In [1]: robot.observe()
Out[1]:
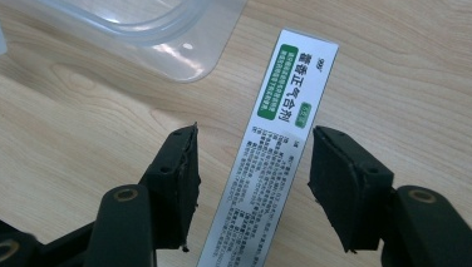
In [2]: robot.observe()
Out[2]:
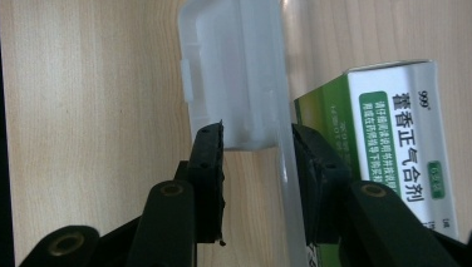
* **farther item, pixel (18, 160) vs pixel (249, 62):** pixel (18, 160)
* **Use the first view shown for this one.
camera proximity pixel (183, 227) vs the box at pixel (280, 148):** pixel (183, 227)
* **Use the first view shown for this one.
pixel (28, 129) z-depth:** 22.5cm
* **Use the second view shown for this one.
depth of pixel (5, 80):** 17.2cm
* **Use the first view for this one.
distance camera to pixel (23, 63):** 23.1cm
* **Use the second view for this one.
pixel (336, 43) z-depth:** 18.1cm
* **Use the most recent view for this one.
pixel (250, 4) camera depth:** 7.3cm
